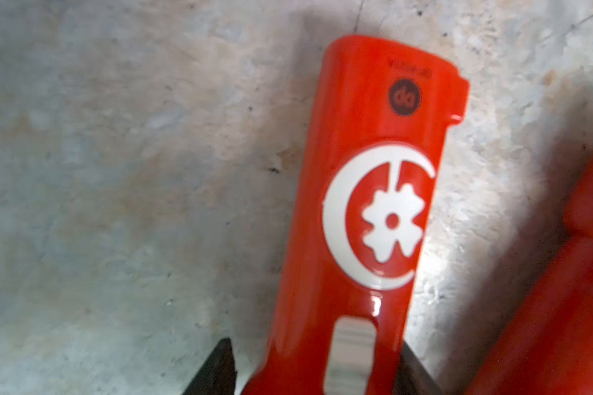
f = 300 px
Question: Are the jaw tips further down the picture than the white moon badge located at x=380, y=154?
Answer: Yes.

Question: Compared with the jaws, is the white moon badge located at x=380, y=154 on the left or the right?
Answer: Right.

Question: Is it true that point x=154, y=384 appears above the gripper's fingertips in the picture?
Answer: No.

